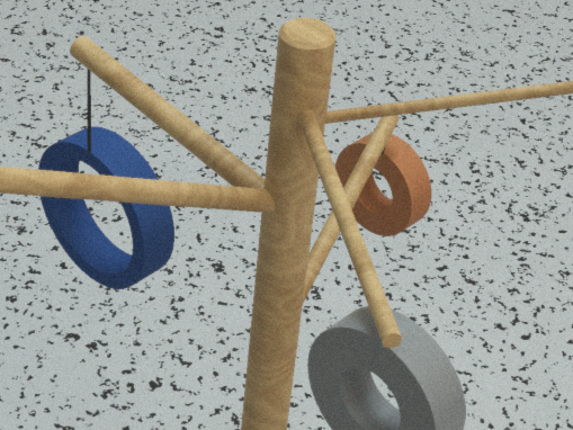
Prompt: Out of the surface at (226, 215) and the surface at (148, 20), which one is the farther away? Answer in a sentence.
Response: That would be the surface at (148, 20).

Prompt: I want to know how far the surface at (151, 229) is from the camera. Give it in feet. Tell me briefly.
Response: 2.7 feet from the camera.

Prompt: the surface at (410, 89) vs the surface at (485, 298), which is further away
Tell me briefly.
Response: The surface at (410, 89), I'd say.

